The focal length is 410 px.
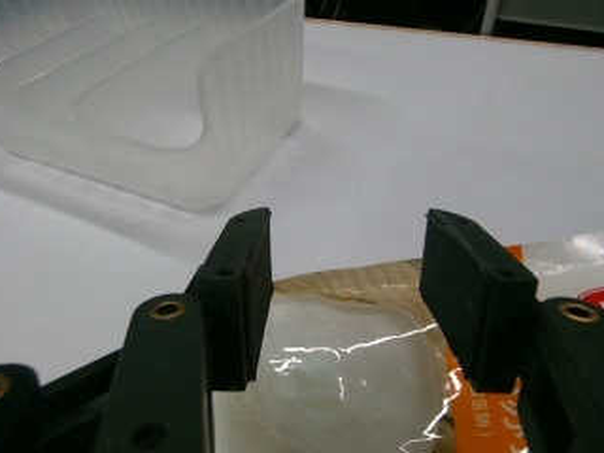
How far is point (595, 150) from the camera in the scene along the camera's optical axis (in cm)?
26.4

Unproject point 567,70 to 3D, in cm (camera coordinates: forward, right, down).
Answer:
(33.8, 22.4, -13.2)

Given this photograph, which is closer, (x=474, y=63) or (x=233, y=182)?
(x=233, y=182)

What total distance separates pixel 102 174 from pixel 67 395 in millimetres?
228

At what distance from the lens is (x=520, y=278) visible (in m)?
0.071

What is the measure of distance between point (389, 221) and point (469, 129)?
0.365 feet

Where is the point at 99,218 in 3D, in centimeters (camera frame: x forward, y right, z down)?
(26.0, -12.7, -0.5)

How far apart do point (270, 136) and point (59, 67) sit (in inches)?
5.61

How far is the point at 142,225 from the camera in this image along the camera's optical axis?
0.251m

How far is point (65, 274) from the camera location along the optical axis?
229 mm

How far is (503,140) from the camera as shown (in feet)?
0.914

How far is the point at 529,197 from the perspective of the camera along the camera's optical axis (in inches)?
9.43

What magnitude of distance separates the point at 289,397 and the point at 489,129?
23.3 cm

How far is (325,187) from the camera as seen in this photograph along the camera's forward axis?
261mm

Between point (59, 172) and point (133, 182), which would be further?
point (59, 172)

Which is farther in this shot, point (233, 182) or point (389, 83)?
point (389, 83)

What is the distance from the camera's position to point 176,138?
0.307m
